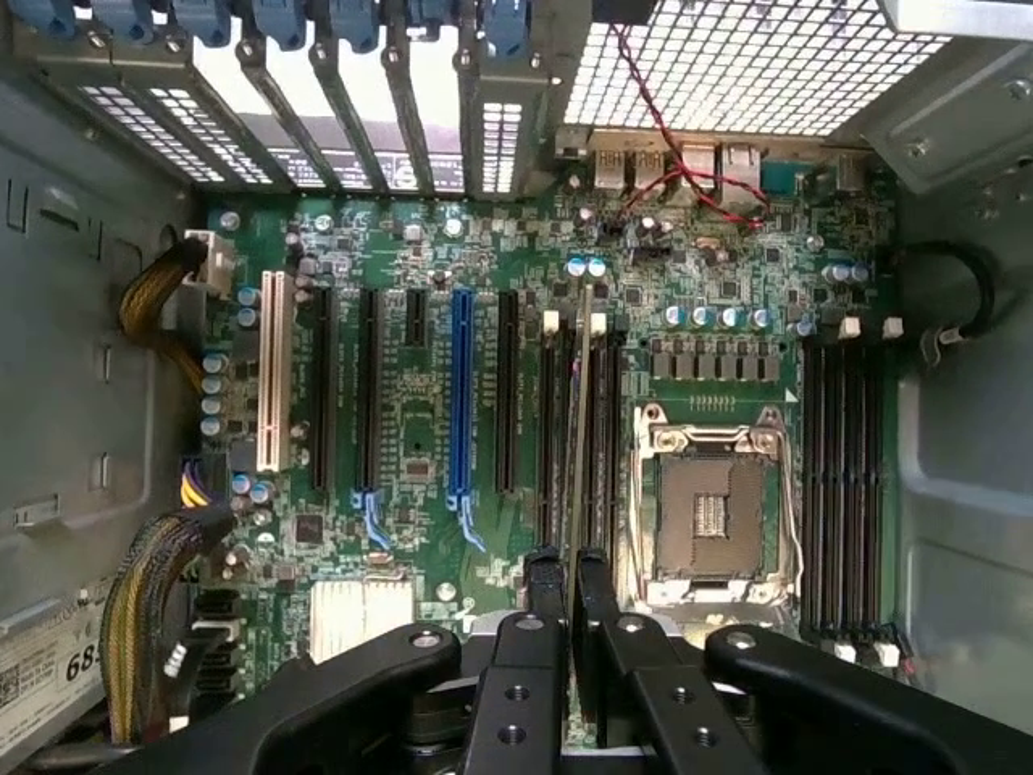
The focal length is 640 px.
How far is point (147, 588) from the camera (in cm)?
19.9
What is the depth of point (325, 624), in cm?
27.2
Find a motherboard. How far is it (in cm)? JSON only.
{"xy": [454, 386], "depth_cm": 27.8}
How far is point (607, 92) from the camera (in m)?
0.228
